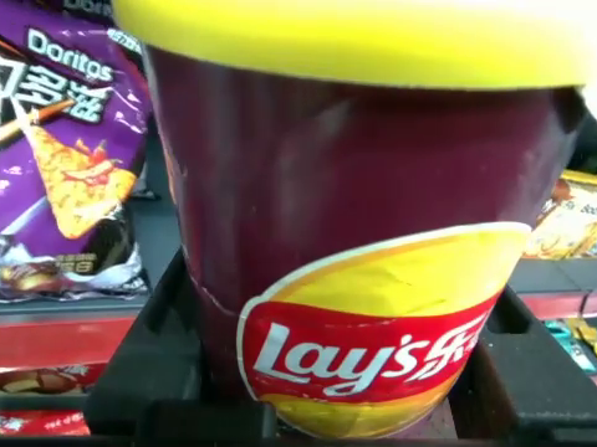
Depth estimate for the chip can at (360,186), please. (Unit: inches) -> The camera is 1.9 in from the chip can at (360,186).
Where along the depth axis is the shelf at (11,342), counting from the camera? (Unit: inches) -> I'd estimate 11.8 in.
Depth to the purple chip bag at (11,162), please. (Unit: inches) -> About 10.6 in.
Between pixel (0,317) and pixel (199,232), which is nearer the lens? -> It's pixel (199,232).
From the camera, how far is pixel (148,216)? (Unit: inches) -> It's 16.2 in away.
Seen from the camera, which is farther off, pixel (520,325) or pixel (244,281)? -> Pixel (520,325) is deeper.
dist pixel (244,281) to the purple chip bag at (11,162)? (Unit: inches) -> It's about 11.0 in.
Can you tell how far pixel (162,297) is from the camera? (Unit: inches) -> Looks like 3.6 in.
